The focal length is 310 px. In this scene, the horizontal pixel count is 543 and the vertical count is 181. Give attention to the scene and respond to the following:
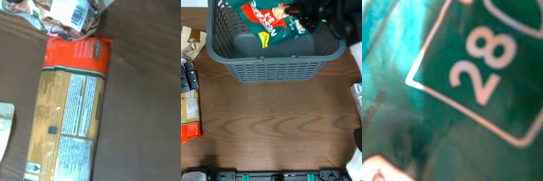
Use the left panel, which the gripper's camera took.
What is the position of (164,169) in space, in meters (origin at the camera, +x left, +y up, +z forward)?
(-0.093, -0.100, 0.389)

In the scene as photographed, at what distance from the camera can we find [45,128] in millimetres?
375

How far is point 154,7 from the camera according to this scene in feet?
1.43

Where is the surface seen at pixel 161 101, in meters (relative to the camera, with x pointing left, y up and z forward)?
(-0.092, -0.015, 0.408)

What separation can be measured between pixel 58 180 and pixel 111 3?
25.1 cm

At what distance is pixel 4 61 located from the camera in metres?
0.43

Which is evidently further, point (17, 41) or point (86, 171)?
point (17, 41)

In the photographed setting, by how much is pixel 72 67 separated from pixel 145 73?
10.1cm

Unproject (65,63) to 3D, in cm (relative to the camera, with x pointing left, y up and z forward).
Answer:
(3.1, 3.4, 38.5)

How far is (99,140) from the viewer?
40.0 cm

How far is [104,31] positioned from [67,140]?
0.531 ft

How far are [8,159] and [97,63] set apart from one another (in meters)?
0.17

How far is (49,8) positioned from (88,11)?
0.168 feet

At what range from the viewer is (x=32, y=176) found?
365mm

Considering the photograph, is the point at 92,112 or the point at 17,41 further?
the point at 17,41

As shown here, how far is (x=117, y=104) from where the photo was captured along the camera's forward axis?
1.342ft

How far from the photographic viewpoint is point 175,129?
39.9cm

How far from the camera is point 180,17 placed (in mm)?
431

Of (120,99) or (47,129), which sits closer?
(47,129)

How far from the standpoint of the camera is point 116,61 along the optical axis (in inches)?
16.59

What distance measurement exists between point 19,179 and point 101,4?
0.850 ft
